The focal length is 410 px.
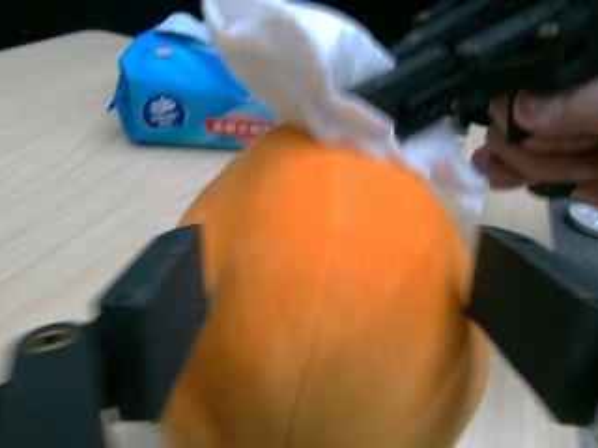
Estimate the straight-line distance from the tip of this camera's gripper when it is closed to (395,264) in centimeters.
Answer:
2.5

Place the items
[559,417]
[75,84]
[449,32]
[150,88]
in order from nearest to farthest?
[559,417], [449,32], [150,88], [75,84]

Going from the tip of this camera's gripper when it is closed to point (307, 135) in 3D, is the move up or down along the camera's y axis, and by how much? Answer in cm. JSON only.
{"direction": "up", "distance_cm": 3.6}

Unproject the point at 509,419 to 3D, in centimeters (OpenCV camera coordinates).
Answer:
(9.6, 8.9, 18.3)

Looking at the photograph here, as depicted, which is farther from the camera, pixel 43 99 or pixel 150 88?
pixel 43 99

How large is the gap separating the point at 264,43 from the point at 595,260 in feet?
5.056

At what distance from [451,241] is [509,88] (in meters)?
0.067

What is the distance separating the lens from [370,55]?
0.129m

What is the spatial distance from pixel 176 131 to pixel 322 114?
22.8 centimetres

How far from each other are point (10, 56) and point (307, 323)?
542 millimetres

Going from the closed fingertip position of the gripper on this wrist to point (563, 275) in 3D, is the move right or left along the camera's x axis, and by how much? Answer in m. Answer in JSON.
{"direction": "right", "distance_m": 0.037}

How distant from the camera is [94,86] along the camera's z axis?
420 mm

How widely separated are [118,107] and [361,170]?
26.2cm

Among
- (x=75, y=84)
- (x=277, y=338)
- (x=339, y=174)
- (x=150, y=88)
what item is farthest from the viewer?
(x=75, y=84)

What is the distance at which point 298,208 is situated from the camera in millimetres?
113

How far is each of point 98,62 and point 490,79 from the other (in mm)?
474

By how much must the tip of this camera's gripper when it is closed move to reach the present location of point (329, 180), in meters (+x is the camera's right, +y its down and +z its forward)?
(-0.002, -0.020, 0.005)

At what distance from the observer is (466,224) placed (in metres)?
0.294

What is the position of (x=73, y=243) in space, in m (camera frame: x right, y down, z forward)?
(-0.135, 0.012, 0.243)

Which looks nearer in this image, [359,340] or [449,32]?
[359,340]

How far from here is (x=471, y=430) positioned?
17.7 centimetres

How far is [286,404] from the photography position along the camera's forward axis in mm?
91

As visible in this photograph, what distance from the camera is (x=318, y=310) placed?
0.331 ft

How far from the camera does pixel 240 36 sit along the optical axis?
0.120 m

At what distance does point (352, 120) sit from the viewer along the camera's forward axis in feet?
0.408

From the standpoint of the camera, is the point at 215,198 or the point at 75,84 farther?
the point at 75,84

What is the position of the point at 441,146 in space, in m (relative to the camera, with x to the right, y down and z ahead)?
(0.053, -0.029, 0.149)
